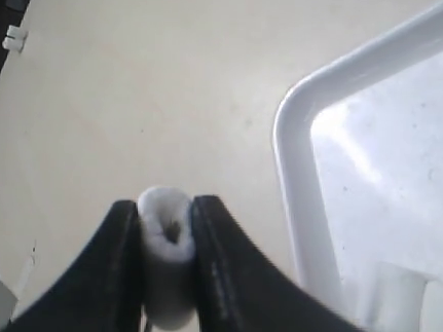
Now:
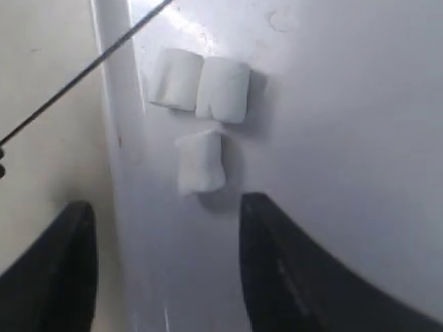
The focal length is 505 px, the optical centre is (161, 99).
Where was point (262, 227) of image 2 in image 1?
on the gripper
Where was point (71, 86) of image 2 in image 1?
hidden
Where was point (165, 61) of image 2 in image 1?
[372, 265]
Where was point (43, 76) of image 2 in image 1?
hidden
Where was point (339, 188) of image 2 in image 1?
out of view
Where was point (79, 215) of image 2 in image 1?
on the gripper
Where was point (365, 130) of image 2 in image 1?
out of view
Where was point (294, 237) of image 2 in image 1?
on the gripper
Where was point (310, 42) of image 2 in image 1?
out of view
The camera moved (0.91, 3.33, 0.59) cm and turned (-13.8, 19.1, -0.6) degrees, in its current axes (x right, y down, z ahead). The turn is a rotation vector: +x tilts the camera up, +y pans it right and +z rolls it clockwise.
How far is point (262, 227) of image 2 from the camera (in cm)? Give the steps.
In image 1: it moves with the camera, so can't triangulate
Depth by eye ≈ 9.8 cm
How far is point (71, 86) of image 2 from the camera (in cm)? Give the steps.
In image 1: hidden, so can't triangulate
Depth by eye ≈ 28.5 cm
